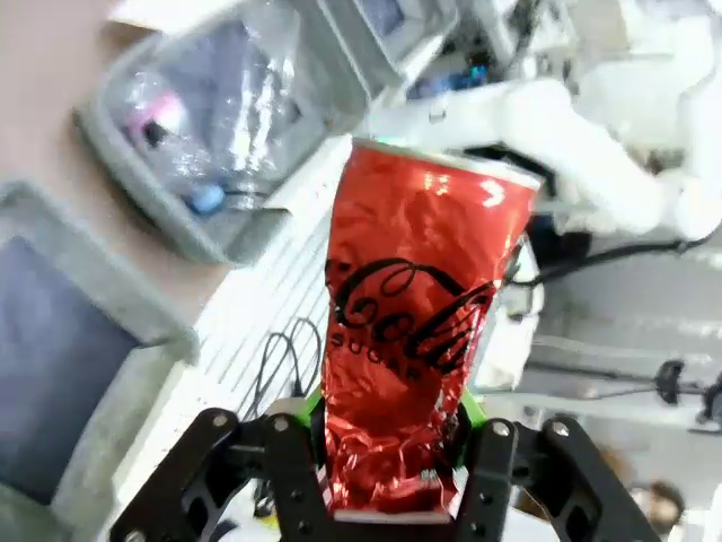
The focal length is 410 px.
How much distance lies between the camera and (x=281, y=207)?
405mm

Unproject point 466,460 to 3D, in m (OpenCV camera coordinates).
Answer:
(0.031, 0.055, 0.111)

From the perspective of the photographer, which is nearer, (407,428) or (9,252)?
(407,428)

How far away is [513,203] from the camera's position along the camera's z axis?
0.09 metres

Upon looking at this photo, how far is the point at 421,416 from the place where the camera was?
11.1 cm

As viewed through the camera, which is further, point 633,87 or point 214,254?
point 633,87

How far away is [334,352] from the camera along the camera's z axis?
4.35 inches

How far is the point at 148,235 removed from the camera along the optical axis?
376mm

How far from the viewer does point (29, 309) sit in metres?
0.28

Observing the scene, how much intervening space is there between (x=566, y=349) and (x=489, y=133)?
249.8 cm

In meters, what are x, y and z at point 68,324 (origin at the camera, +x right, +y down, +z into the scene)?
(-0.275, 0.045, 0.313)

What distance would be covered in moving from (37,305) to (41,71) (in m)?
0.22

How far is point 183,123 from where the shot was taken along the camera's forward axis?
1.133 feet

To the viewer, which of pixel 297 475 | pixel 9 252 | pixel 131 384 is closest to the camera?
pixel 297 475

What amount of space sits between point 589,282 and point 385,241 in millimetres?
3269

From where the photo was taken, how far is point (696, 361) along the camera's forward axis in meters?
2.04

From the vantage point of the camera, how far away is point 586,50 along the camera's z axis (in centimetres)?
194.1

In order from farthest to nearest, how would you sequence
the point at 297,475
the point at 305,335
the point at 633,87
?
the point at 633,87 → the point at 305,335 → the point at 297,475

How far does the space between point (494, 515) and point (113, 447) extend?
37.2 cm

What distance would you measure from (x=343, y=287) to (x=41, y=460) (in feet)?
1.30

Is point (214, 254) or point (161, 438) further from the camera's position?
point (214, 254)

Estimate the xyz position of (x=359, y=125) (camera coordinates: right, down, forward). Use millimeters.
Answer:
(-3, -183, 474)

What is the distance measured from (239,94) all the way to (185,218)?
203mm
